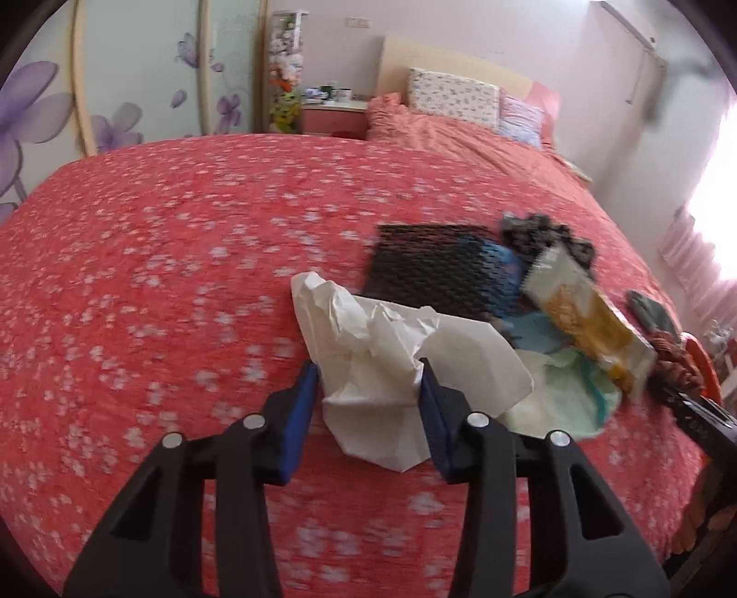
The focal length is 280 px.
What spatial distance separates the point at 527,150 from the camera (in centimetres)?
147.0

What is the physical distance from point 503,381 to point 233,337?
0.454 ft

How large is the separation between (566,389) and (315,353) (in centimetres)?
15.4

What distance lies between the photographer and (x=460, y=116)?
4.940 ft

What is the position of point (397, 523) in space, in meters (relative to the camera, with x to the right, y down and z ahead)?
(0.013, 0.097, 0.095)

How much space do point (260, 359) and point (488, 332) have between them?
113mm

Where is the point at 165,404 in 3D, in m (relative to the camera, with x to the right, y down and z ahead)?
(-0.102, 0.053, 0.110)

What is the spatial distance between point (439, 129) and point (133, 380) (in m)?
1.63

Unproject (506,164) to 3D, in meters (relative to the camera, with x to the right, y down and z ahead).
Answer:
(0.698, -0.680, 1.178)

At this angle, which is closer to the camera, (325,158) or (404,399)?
(404,399)

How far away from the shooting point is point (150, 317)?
5.48 inches

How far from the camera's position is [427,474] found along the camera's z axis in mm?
112

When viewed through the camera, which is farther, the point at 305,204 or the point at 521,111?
the point at 521,111

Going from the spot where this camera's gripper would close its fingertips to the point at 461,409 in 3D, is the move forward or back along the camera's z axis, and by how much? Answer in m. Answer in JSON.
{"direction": "back", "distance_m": 0.048}

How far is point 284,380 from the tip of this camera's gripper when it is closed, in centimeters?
4.0

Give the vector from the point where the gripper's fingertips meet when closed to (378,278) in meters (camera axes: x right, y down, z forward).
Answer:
(0.008, -0.048, 0.042)

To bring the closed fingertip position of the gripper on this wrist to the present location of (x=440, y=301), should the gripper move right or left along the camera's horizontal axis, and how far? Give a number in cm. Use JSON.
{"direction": "right", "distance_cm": 4.2}

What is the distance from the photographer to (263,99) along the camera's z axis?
1584 millimetres

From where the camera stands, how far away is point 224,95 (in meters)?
1.12

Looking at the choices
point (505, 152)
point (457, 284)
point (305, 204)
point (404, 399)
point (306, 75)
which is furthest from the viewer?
point (306, 75)

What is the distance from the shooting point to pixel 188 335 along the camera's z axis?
13.8cm

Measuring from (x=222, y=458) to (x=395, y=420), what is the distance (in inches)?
2.85

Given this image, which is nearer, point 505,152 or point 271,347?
point 271,347

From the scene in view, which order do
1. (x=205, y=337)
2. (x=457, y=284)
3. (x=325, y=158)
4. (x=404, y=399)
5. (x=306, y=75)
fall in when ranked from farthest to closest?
(x=306, y=75) > (x=325, y=158) > (x=457, y=284) > (x=205, y=337) > (x=404, y=399)

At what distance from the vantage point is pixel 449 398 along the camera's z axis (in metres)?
0.09

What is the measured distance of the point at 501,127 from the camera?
5.106ft

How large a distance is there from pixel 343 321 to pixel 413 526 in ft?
0.33
